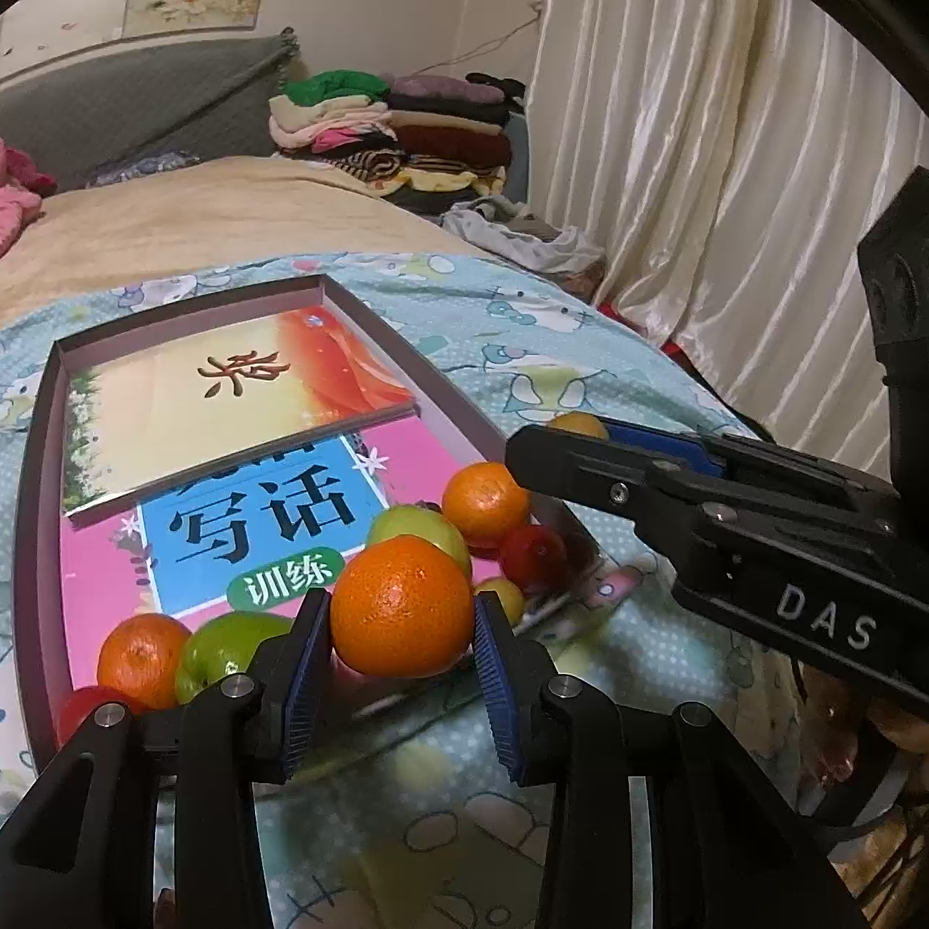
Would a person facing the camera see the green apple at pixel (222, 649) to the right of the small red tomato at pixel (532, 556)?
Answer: Yes
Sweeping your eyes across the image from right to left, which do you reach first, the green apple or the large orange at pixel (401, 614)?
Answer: The large orange
